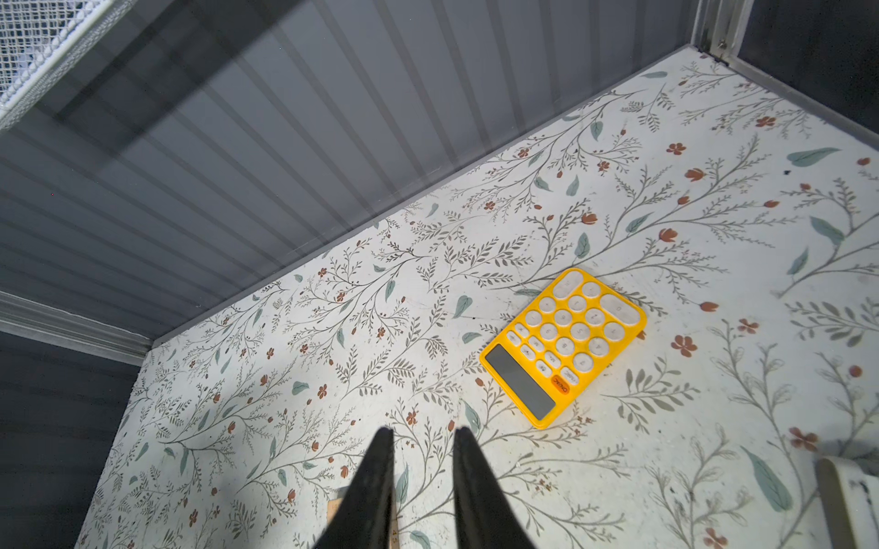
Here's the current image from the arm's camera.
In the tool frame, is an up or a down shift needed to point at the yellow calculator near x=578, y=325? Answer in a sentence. Shift down.
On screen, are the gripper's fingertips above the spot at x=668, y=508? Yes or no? Yes.
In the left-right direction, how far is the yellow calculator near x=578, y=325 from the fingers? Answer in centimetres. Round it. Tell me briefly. 15 cm right or so.
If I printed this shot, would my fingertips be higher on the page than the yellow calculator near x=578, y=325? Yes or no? No.
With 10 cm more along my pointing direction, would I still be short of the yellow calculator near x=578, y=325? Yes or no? yes
